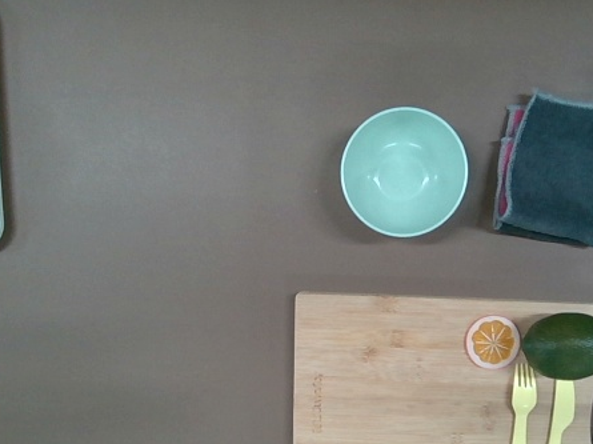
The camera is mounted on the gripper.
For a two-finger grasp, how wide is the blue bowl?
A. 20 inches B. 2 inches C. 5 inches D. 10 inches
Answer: C
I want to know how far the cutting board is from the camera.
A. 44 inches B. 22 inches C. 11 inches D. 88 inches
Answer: B
